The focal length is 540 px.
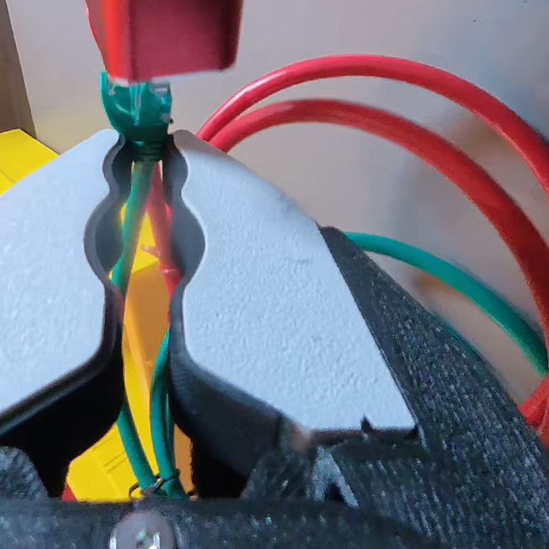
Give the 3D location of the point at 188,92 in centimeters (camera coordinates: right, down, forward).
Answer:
(-4.1, -8.6, 24.1)

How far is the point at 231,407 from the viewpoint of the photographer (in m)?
0.07

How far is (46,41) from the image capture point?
329 mm

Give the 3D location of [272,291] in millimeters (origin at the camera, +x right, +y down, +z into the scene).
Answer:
(-2, 2, 86)

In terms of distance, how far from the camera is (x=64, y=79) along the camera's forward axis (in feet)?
1.11

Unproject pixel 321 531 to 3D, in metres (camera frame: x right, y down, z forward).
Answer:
(0.003, 0.023, 0.059)

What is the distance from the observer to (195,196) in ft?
0.33

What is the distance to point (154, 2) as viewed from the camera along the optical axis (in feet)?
0.23

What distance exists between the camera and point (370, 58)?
0.15m

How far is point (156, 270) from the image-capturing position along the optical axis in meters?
0.29

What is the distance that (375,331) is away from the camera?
0.08 meters

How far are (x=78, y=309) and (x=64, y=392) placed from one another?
0.01 m

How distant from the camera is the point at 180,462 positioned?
32.0cm
